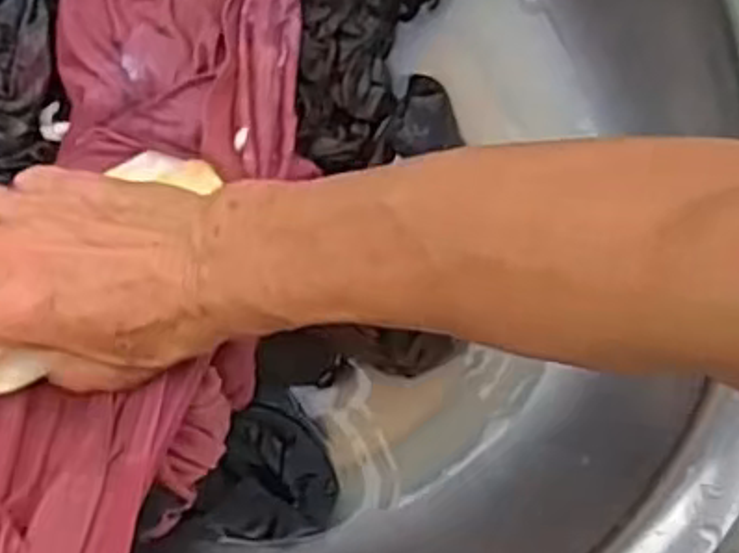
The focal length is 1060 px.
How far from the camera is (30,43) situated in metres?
0.447

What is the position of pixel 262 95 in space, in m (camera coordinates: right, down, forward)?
(-0.043, -0.071, 0.424)

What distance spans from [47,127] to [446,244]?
241mm

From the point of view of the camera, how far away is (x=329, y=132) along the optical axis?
45.4cm

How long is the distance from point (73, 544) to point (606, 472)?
203 millimetres

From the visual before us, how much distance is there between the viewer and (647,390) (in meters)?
0.426

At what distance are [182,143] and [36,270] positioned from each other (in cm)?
8.3

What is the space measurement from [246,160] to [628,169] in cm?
20.0

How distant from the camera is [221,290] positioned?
347mm

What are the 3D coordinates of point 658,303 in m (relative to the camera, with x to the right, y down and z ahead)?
(0.066, 0.006, 0.241)

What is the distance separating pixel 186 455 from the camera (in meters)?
0.412

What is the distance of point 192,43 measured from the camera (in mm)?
423

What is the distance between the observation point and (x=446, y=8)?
0.472 m

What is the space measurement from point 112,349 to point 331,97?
15.1cm

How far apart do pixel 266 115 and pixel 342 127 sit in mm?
43

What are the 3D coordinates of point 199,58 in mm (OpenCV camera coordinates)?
(-67, -86, 422)

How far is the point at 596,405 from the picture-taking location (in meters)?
0.440

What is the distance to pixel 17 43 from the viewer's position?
447 millimetres
